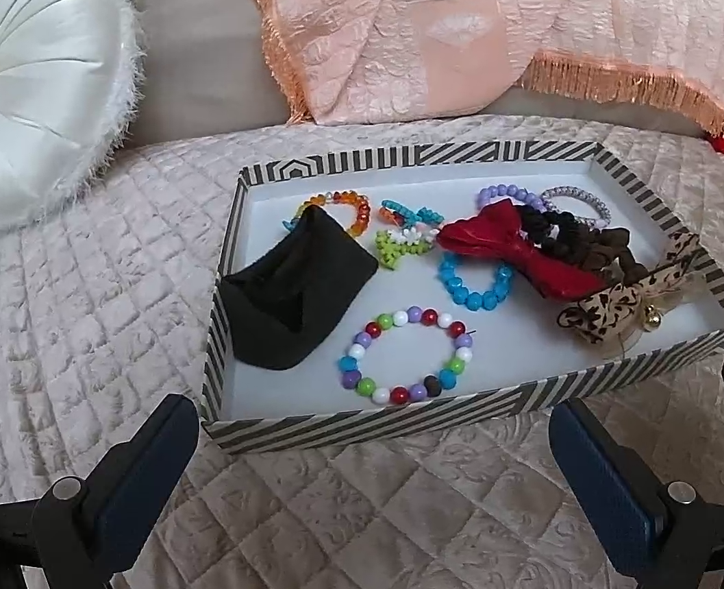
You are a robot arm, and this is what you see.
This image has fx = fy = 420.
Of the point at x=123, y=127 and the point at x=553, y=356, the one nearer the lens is the point at x=553, y=356.
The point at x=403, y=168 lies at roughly 0.338 metres from the camera.
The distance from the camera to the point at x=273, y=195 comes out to 0.340 metres.
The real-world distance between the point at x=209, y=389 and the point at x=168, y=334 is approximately 0.092 metres.
